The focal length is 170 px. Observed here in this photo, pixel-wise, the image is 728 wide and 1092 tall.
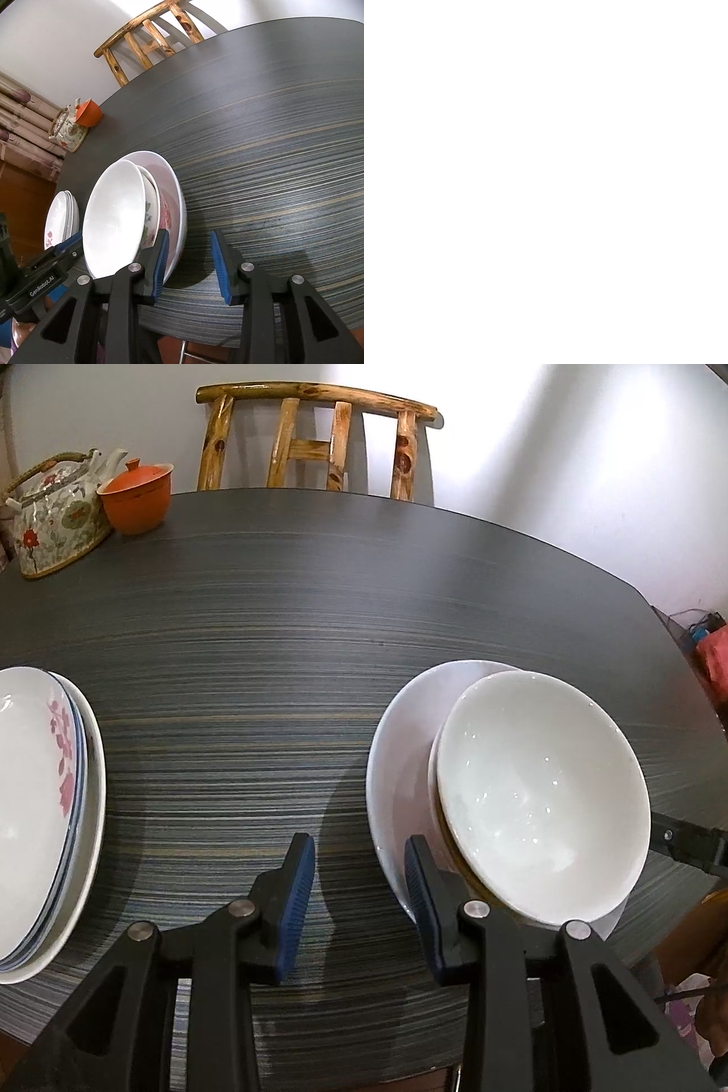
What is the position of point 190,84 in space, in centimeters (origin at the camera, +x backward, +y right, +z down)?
(-27.7, 1.4, -17.8)

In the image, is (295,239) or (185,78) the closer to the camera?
(295,239)

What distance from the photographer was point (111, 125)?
0.39 m

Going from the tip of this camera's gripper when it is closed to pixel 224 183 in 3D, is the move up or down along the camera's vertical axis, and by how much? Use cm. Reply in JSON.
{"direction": "up", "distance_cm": 4.0}

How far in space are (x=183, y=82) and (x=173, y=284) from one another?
327mm

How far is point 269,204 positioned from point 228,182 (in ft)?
0.16

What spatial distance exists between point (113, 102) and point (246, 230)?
51.4cm

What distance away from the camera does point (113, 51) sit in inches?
20.02

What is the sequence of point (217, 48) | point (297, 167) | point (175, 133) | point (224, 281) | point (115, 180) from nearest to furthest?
point (224, 281), point (297, 167), point (115, 180), point (175, 133), point (217, 48)

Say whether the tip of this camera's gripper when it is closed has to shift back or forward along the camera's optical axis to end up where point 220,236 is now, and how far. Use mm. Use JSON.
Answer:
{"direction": "back", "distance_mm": 25}

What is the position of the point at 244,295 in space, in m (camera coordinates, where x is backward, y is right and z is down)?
(-0.058, 0.027, 0.048)

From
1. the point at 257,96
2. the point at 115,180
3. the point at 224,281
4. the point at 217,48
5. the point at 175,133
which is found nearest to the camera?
the point at 224,281

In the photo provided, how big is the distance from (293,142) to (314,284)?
5.37 inches

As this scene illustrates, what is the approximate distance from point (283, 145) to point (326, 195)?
0.219ft

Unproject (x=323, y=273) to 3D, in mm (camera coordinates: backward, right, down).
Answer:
(-90, 115, 74)

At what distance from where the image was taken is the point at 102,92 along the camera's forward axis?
719 millimetres

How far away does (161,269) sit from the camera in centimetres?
8.1

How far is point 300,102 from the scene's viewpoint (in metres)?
0.15

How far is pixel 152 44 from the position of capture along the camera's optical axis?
0.45 metres

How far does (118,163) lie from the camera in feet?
0.49

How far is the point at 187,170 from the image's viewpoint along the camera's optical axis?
20.6 cm

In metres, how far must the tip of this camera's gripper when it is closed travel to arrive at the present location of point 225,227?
0.05

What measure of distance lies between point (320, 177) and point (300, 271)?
86 millimetres

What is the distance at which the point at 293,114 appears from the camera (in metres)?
0.15

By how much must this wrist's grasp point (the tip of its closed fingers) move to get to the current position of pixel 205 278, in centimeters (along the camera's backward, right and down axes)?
(-1.8, 1.7, 5.0)

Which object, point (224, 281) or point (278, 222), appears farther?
point (278, 222)

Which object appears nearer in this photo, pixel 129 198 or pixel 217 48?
pixel 129 198
